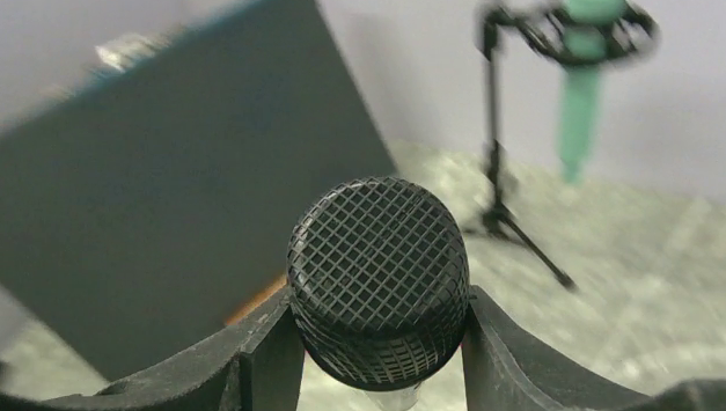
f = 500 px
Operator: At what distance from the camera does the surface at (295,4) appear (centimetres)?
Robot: From where the picture was taken, the surface at (295,4) is about 59.8 cm away.
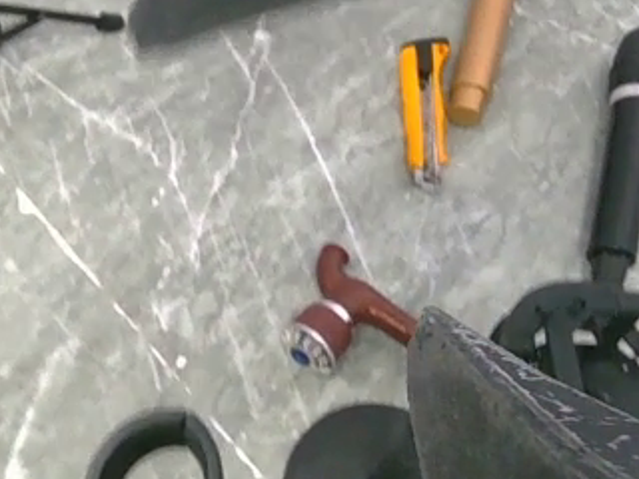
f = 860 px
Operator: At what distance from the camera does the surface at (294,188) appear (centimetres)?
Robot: From where the picture was taken, the surface at (294,188) is about 62.1 cm away.
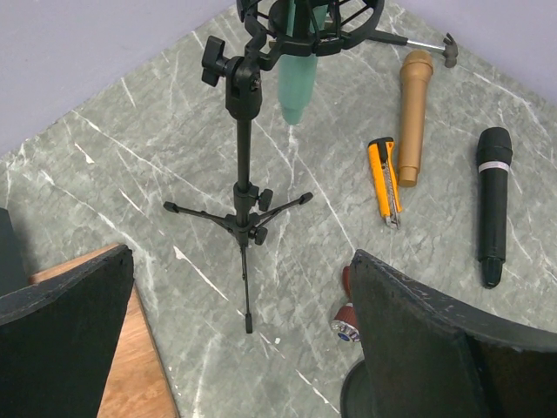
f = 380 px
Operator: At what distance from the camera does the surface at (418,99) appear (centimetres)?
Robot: From where the picture was taken, the surface at (418,99) is about 57.5 cm away.
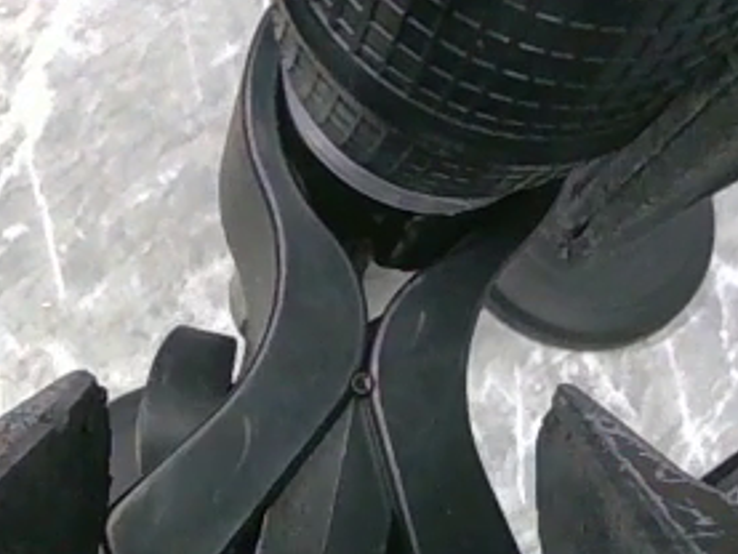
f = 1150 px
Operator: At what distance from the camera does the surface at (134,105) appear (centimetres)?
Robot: From where the picture was taken, the surface at (134,105) is about 44.7 cm away.
